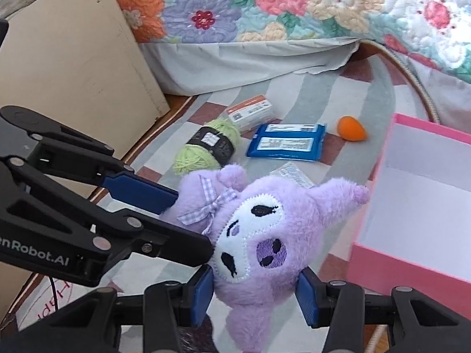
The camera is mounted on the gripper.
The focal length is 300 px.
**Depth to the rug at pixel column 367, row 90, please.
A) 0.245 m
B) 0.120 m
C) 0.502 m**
C)

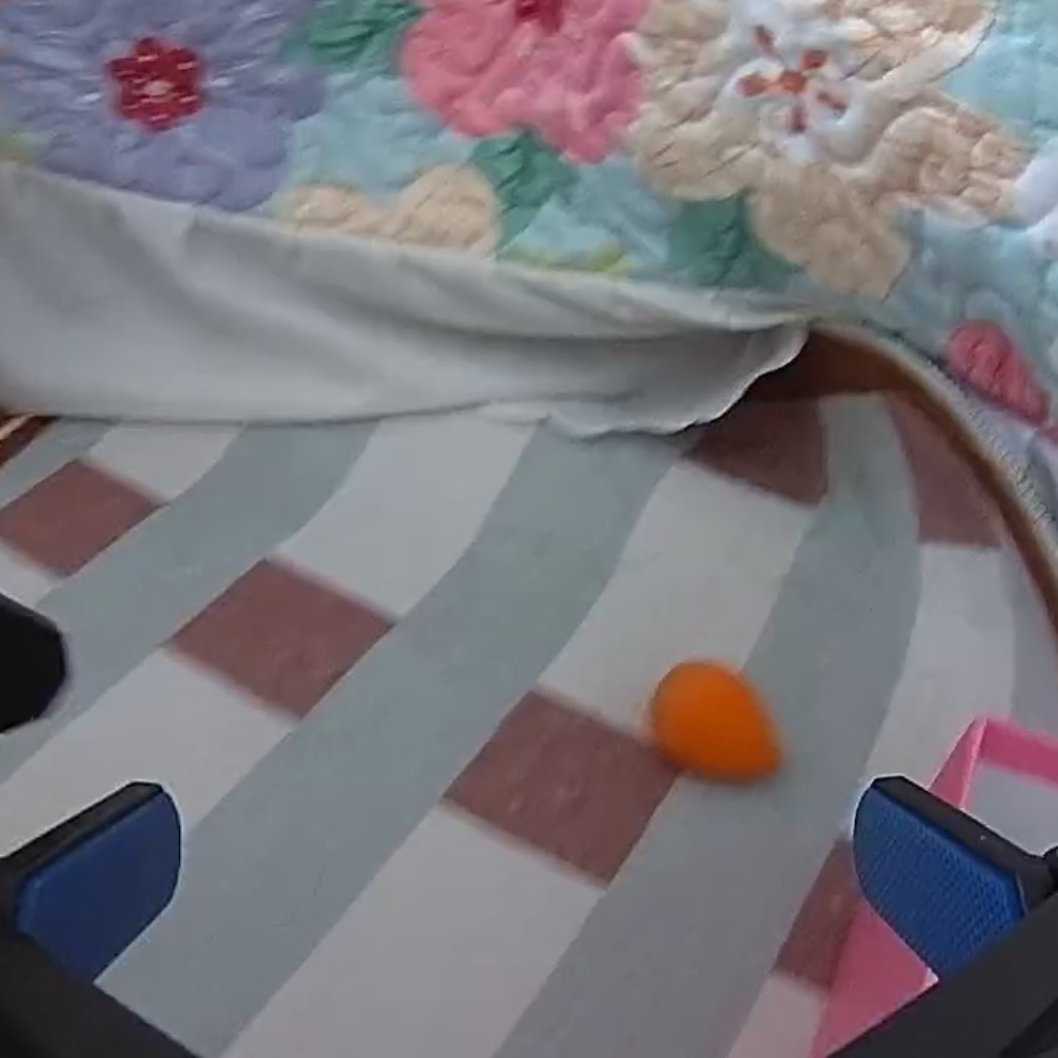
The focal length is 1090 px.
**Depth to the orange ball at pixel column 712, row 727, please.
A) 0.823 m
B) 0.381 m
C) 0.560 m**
B)

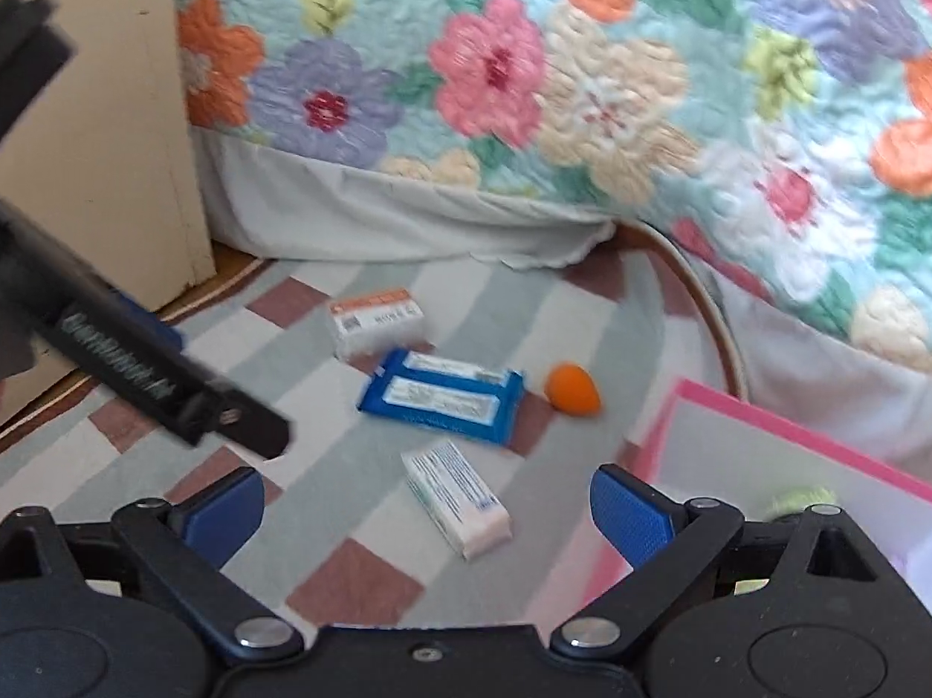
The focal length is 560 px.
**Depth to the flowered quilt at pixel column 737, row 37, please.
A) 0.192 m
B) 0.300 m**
B)

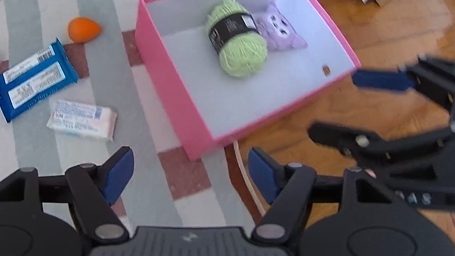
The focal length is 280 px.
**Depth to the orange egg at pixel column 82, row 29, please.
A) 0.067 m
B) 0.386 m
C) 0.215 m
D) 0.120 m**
B)

